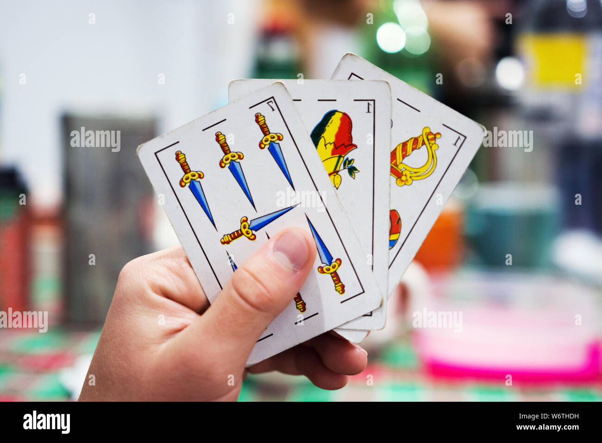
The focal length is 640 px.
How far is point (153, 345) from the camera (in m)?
0.233
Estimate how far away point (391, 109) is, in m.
0.263
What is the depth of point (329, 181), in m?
0.255
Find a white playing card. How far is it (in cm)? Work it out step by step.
Pixel: (258, 199)
Edges: (196, 122), (342, 322)
Size in the image = √((342 − 196)² + (322 − 122)²) = 248 px
Actual size ≈ 9.8 cm
Distance from the camera = focal length × actual size ÷ size in the image = 640 × 9.8 ÷ 248 = 25.3 cm
